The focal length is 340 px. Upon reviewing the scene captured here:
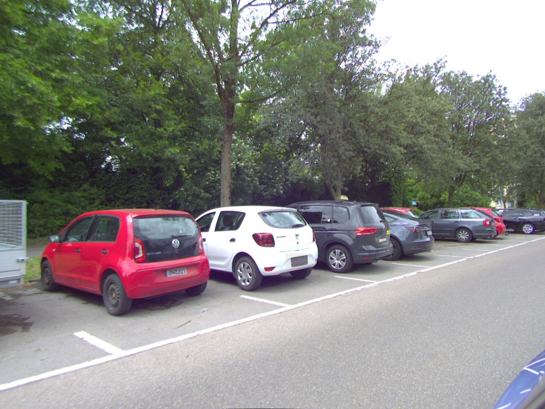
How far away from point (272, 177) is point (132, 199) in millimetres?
7990

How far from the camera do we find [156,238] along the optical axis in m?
4.92

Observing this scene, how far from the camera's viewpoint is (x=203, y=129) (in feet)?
56.0

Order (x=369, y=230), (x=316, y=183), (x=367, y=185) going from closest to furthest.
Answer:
(x=369, y=230) → (x=316, y=183) → (x=367, y=185)

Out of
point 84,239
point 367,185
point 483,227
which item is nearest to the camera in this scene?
point 84,239

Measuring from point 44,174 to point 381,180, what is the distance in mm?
23569

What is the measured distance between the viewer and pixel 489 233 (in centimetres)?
1443

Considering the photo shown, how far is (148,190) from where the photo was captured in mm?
14993

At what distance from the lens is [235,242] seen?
20.9 ft

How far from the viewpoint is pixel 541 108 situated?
2432 cm

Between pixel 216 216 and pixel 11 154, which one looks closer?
pixel 216 216

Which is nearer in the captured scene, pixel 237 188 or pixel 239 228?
pixel 239 228

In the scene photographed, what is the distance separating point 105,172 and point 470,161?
20.4 meters

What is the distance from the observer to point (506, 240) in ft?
49.9

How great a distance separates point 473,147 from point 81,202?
69.8 feet

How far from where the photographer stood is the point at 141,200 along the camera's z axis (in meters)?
14.9

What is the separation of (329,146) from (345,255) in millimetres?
6584

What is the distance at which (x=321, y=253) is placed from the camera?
8.13 m

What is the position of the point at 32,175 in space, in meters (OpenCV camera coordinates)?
(-9.07, -1.05, 12.54)

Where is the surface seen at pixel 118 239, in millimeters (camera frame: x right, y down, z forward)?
(-2217, 480, 4801)

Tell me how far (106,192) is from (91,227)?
982 cm

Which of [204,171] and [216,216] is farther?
[204,171]

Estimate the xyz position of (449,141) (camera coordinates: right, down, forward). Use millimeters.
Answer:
(10796, -3704, 20933)
